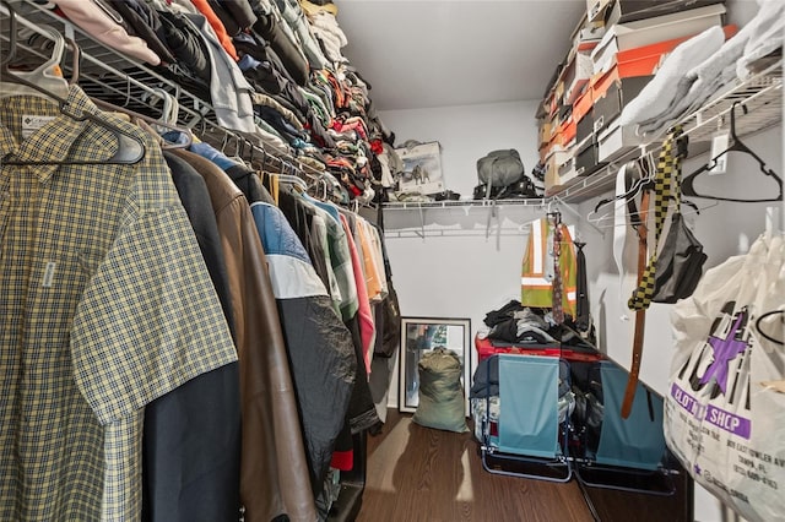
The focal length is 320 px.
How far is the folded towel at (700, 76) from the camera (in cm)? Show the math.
Opposite edges: (638, 131), (748, 40)
Actual span ≈ 35.5 cm
Span in pixels = √((748 − 638)² + (131 − 40)²) = 143 px
Depth = focal length × actual span ÷ span in pixels = 320 × 35.5 ÷ 143 = 79.4 cm
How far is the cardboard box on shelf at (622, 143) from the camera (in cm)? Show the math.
Opposite edges: (617, 118), (617, 158)
Actual span ≈ 15.1 cm
Span in pixels = 158 − 118 = 40 px
Depth = focal length × actual span ÷ span in pixels = 320 × 15.1 ÷ 40 = 120.8 cm
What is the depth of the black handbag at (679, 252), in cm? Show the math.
Opposite edges: (682, 214), (652, 301)
Actual span ≈ 23.9 cm
Span in pixels = √((682 − 652)² + (301 − 214)²) = 92 px
Depth = focal length × actual span ÷ span in pixels = 320 × 23.9 ÷ 92 = 83.1 cm
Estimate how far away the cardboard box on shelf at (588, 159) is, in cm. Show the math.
Opposite edges: (577, 175), (606, 164)
Actual span ≈ 14.6 cm
Span in pixels = √((606 − 577)² + (175 − 164)²) = 31 px
Depth = focal length × actual span ÷ span in pixels = 320 × 14.6 ÷ 31 = 150.7 cm
